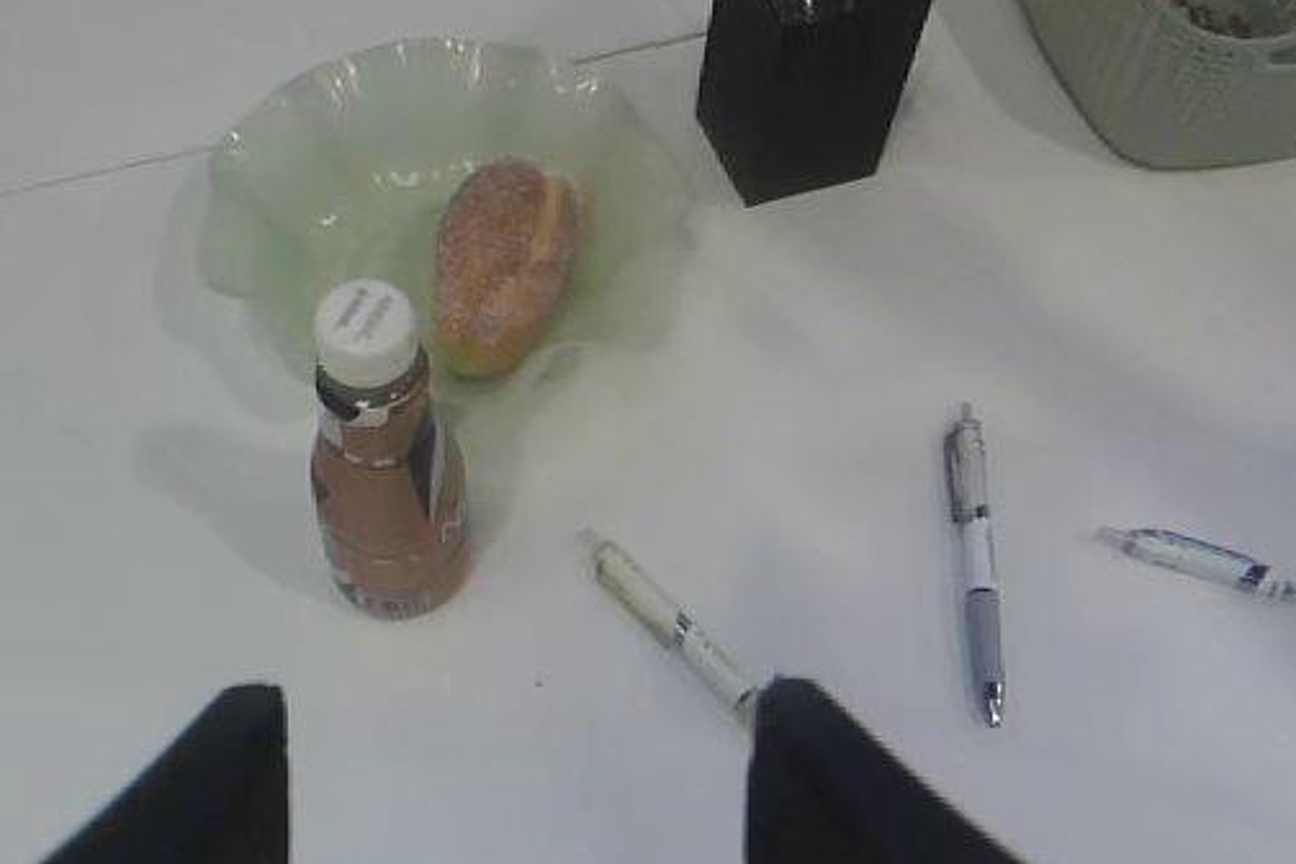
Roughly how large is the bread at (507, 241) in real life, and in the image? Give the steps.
True span ≈ 9.8 cm
Opposite edges: (464, 373), (533, 165)
Apparent span = √((533 - 464)² + (373 - 165)²) = 219 px
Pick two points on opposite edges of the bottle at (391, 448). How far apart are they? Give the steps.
True span ≈ 5.1 cm
Opposite edges: (312, 454), (456, 444)
Apparent span = √((456 - 312)² + (454 - 444)²) = 144 px
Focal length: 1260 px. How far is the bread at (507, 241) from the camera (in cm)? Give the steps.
Distance from the camera = focal length × true span / apparent span = 1260 × 9.8 / 219 = 56.4 cm
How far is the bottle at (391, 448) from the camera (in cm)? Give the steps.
Distance from the camera = focal length × true span / apparent span = 1260 × 5.1 / 144 = 44.6 cm
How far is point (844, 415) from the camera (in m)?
0.564
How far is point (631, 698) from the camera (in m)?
0.494
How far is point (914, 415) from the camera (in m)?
0.564
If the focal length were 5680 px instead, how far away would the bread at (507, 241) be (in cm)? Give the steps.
Distance from the camera = focal length × true span / apparent span = 5680 × 9.8 / 219 = 254.2 cm
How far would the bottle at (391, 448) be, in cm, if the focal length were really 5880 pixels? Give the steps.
Distance from the camera = focal length × true span / apparent span = 5880 × 5.1 / 144 = 208.2 cm
